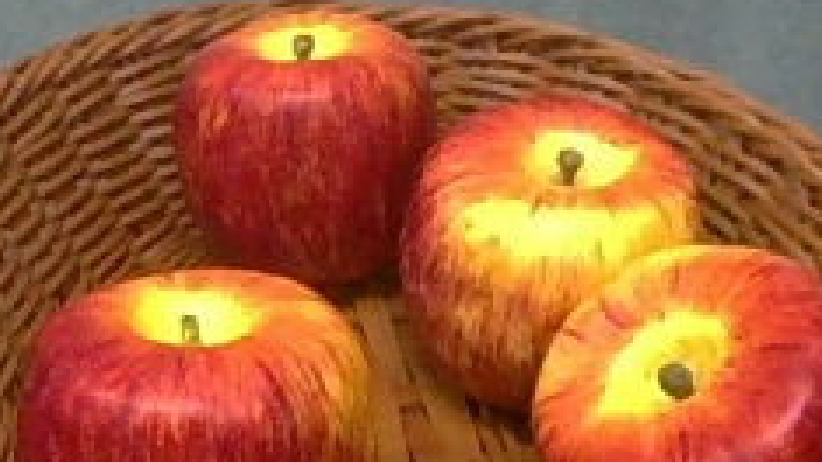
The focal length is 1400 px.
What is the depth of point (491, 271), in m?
0.308
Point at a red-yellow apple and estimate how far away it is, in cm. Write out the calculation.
Position in the image: (547, 190)
Opposite edges: (418, 339), (635, 116)
Span in the image = √((635 − 418)² + (339 − 116)²) = 311 px
Physical span ≈ 7.4 cm
Distance from the camera = focal length × physical span / span in the image = 1400 × 7.4 / 311 = 33.3 cm
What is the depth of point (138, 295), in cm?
26.4
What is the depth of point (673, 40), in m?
0.592
